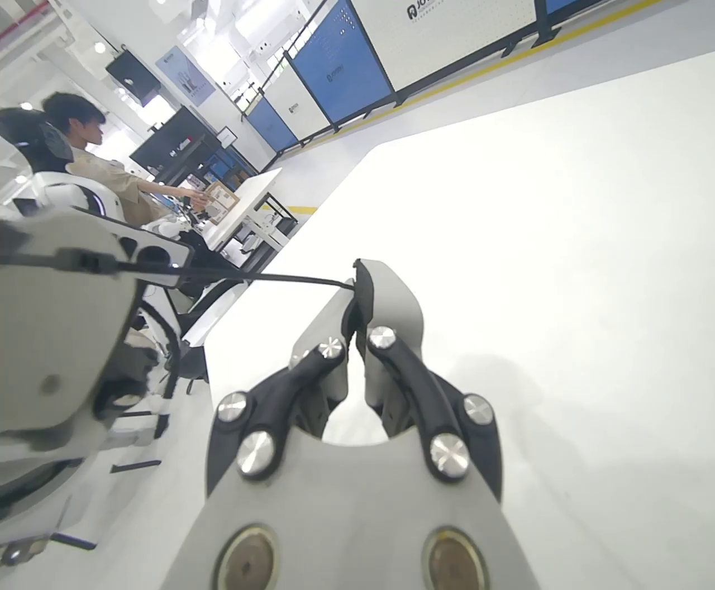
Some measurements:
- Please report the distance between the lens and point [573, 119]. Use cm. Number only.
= 28
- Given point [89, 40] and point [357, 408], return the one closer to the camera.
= point [357, 408]
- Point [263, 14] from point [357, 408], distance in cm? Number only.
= 518
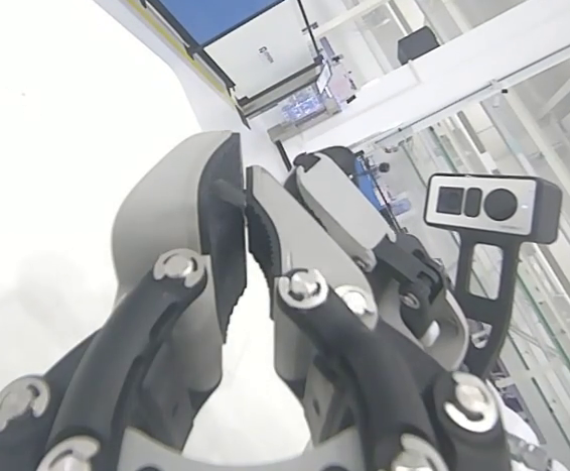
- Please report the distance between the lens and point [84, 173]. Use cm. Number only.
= 34
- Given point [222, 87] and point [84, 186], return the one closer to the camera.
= point [84, 186]
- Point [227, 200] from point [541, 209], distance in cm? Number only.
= 19
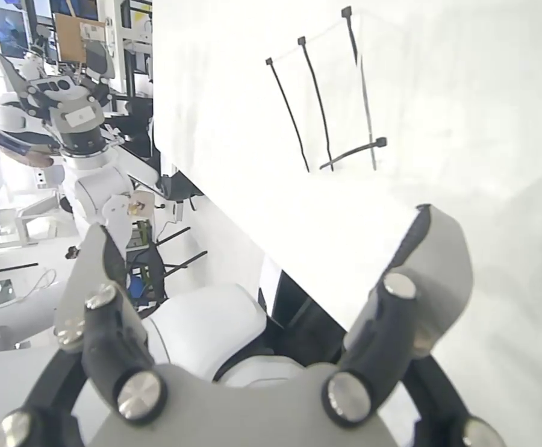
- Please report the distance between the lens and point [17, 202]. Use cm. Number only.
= 408
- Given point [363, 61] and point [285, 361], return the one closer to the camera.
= point [363, 61]
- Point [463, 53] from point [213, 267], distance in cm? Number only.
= 226
